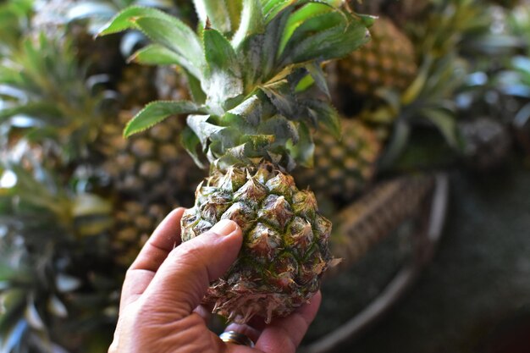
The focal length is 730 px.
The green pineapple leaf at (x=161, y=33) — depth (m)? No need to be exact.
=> Roughly 0.42 m from the viewpoint.
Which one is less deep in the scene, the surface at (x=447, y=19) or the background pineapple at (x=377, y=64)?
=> That's the background pineapple at (x=377, y=64).
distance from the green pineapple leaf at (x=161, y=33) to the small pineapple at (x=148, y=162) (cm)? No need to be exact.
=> 16 cm or so.
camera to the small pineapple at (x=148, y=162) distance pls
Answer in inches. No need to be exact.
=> About 22 in.
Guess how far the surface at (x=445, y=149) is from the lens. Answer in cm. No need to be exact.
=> 69 cm, roughly.
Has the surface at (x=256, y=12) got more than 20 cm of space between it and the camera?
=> yes
